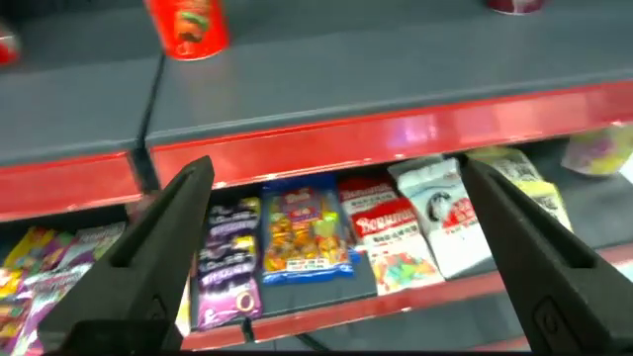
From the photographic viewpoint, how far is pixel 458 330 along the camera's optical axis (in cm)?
90.1

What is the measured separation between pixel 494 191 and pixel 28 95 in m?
0.38

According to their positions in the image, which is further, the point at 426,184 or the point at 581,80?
the point at 426,184

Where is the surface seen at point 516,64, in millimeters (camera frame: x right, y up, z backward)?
(182, 109, -294)

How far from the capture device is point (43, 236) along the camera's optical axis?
65.5 cm

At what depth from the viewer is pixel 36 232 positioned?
0.66 m

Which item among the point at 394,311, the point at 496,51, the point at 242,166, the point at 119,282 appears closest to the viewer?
the point at 119,282

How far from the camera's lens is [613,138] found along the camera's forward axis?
68.9 cm

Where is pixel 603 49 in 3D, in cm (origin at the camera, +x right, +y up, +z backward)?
(27.0, 12.6, -30.5)

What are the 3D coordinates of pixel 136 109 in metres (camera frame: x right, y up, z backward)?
(-0.150, 0.063, -0.270)

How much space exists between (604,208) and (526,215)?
0.81 metres

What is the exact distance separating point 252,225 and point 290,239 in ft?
0.29

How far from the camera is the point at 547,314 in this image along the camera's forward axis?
80 millimetres

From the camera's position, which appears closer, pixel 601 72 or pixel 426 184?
pixel 601 72

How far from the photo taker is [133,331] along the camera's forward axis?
0.199 ft

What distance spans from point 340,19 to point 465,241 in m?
0.46

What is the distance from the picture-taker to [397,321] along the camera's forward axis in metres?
0.92

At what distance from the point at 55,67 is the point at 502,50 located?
448 millimetres

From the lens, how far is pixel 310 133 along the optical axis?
0.25 meters

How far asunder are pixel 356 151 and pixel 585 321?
7.99 inches

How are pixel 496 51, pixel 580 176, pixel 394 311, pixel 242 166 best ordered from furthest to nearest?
pixel 580 176
pixel 394 311
pixel 496 51
pixel 242 166

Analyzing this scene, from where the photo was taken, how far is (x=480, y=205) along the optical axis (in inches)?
4.52

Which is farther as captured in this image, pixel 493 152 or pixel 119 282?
pixel 493 152
